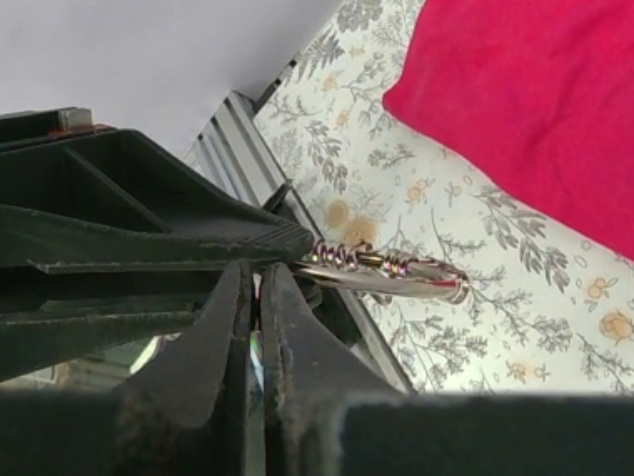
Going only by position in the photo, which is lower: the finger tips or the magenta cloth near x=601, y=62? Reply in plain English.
The finger tips are lower in the photo.
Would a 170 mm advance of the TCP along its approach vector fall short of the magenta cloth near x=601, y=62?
yep
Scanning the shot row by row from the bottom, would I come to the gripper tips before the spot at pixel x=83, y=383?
Nope.
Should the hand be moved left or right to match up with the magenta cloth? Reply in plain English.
From what I can see, right.
